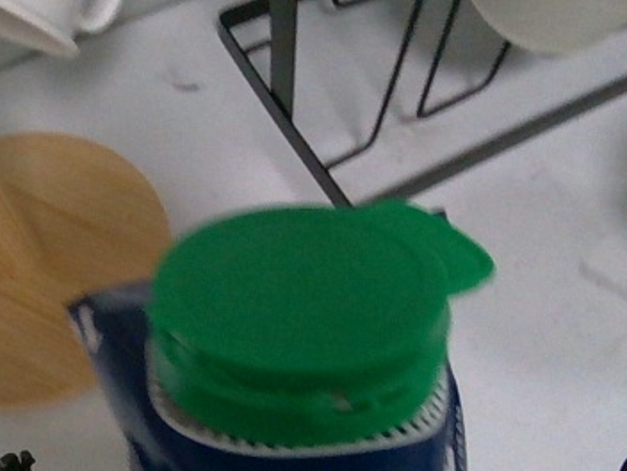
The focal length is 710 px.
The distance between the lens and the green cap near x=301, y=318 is 6.9 centimeters.
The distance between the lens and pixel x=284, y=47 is 29.6 centimeters.
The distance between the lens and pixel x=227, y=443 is 6.3 centimeters.
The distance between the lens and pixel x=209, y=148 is 32.8 centimeters.
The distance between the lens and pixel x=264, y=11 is 36.4 centimeters.
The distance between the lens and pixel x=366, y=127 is 33.8 centimeters.
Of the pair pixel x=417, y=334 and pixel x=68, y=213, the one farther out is pixel x=68, y=213.
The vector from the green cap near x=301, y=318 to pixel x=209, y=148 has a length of 26.8 centimeters.
